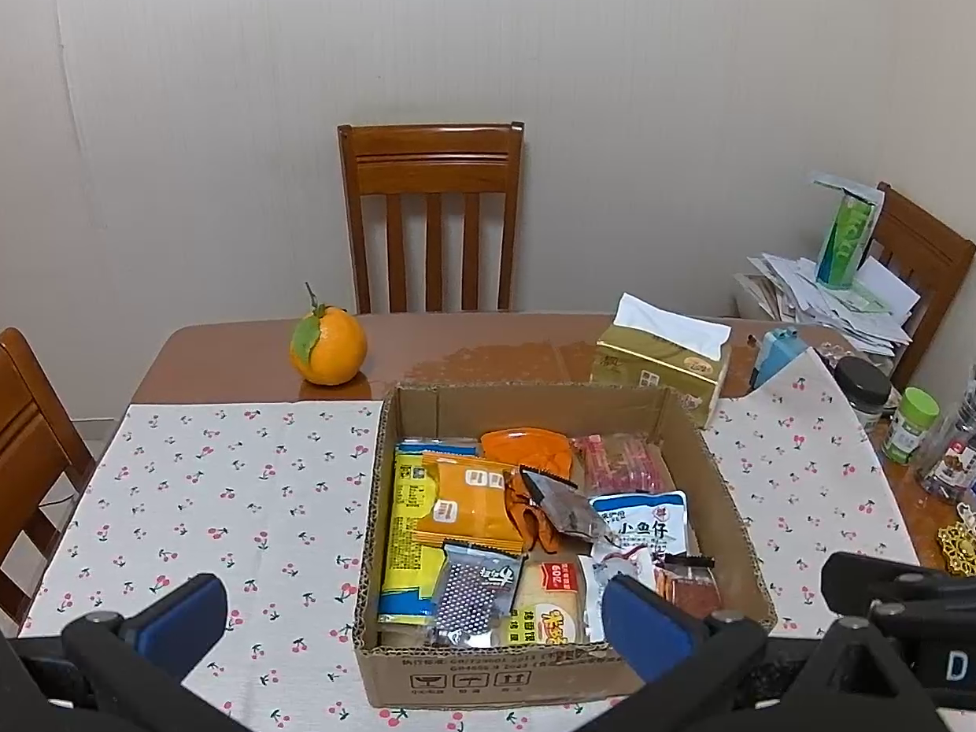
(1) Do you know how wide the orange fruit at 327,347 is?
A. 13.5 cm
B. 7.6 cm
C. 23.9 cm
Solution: B. 7.6 cm
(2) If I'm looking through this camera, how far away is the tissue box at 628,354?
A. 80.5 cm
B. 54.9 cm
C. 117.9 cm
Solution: B. 54.9 cm
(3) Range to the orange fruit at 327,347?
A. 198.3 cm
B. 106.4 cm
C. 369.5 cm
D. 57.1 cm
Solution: D. 57.1 cm
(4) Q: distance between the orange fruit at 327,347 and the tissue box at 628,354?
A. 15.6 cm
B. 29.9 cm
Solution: B. 29.9 cm
